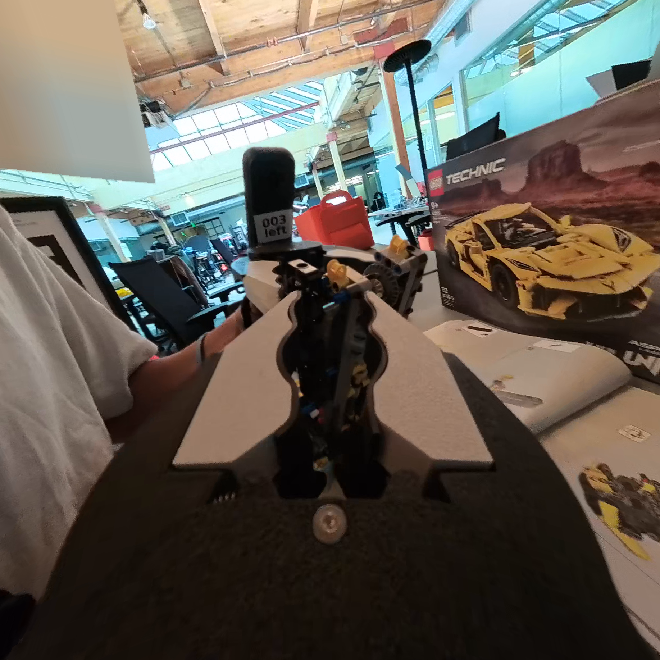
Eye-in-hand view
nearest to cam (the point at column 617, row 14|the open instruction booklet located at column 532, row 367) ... the open instruction booklet located at column 532, row 367
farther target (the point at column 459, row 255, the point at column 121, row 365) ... the point at column 459, row 255
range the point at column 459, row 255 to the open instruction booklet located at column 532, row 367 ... 23.7 centimeters
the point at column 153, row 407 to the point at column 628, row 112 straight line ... 56.1 centimeters
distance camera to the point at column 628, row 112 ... 23.0 centimeters
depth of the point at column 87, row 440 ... 30.2 centimeters
